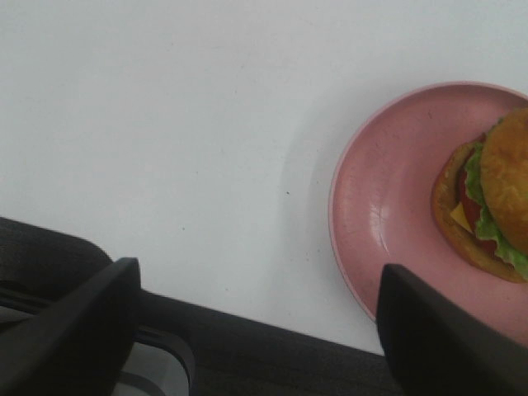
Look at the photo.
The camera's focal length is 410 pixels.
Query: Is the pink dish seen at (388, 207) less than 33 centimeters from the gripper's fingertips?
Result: yes
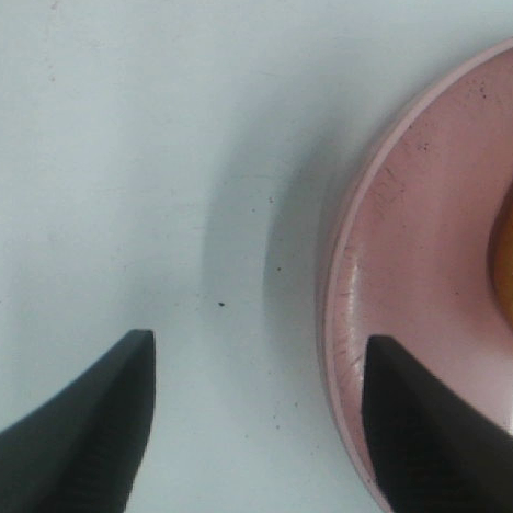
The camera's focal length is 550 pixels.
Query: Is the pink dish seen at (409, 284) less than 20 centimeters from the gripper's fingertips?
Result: yes
